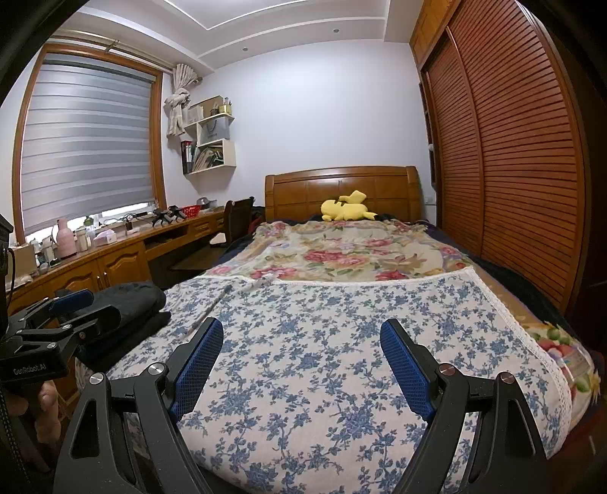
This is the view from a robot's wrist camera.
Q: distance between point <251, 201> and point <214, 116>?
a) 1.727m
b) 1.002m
b)

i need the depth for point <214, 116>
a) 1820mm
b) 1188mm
a)

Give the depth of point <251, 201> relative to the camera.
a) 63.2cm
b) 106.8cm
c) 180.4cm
c)

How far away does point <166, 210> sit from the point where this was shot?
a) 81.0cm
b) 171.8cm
b)

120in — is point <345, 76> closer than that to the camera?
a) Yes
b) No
a)

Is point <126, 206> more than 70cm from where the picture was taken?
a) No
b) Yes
b)

